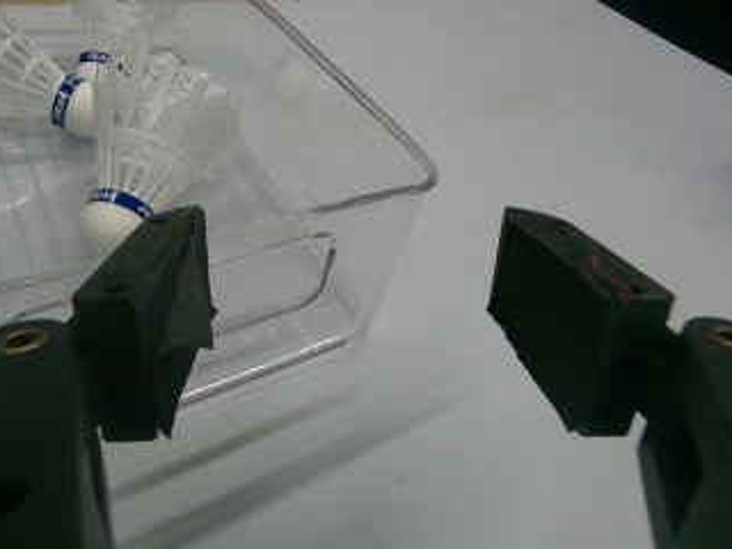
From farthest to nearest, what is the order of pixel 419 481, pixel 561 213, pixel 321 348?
pixel 561 213
pixel 321 348
pixel 419 481

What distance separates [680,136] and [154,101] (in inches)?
15.53

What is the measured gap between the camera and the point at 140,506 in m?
0.133

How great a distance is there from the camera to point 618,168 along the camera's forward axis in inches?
13.61

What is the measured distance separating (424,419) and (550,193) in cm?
18.3

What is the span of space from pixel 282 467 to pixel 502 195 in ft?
0.657

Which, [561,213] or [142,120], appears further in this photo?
[561,213]

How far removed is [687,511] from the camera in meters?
0.065

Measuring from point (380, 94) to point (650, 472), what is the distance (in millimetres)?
306

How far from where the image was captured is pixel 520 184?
0.990 ft

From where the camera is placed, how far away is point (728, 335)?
0.254 feet

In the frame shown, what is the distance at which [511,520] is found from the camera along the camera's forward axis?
6.32 inches

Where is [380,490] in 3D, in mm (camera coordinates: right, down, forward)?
(4, 68, 155)

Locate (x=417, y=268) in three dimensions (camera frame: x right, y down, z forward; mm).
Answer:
(23, -3, 230)

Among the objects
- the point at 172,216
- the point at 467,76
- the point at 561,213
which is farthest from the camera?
the point at 467,76

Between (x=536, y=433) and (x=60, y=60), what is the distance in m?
0.321

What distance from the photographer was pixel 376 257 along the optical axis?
0.157 metres

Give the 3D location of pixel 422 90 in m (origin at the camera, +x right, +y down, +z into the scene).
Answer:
(0.040, -0.132, 0.359)

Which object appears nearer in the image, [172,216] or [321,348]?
[172,216]

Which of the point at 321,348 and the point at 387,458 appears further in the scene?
the point at 321,348

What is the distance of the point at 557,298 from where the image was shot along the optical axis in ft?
0.301

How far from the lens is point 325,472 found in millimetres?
155

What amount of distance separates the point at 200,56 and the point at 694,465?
13.40 inches
